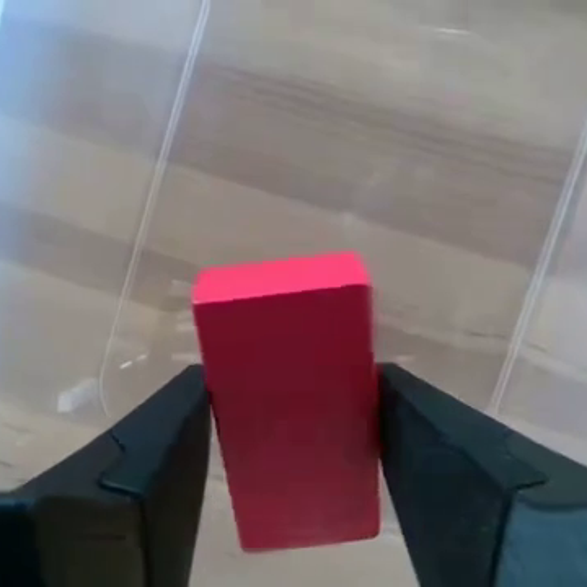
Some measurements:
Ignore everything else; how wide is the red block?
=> Roughly 2.9 centimetres.
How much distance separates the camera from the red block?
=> Around 9.1 centimetres.
